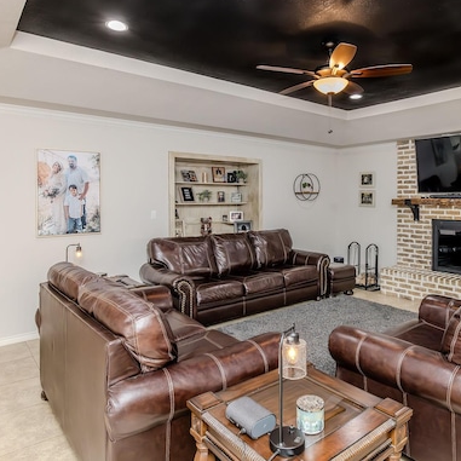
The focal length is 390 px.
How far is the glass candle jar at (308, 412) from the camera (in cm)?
147.2
